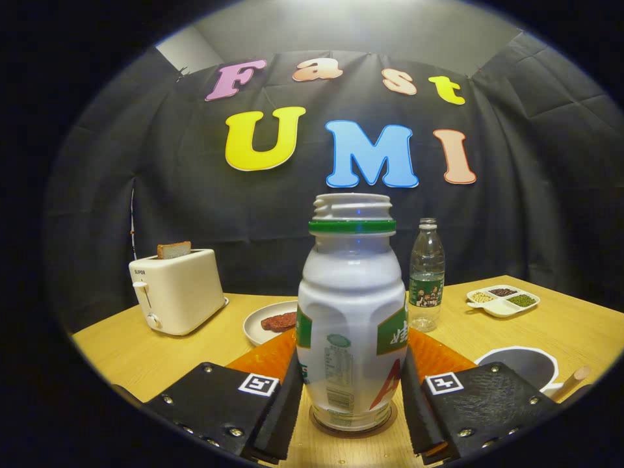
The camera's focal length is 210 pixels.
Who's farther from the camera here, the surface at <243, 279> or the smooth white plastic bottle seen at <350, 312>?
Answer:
the surface at <243, 279>
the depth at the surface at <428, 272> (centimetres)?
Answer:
27.4 cm
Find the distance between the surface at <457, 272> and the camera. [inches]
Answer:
26.9 in
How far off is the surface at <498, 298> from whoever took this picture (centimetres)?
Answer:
30.0 cm
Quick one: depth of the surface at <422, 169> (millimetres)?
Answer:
696 mm
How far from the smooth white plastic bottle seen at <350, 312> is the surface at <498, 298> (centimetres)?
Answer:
44.8 cm
